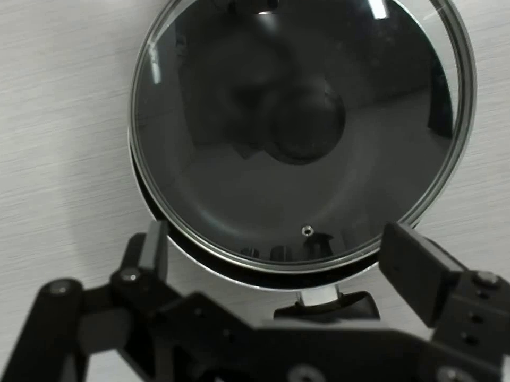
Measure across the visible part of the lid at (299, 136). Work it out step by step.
True size: about 24.6 cm
Opposite edges: (130, 136), (466, 136)
Size in the image = 466 - 130 = 336 px
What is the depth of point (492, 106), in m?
0.394
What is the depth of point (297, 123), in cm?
24.4
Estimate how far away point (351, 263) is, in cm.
32.8
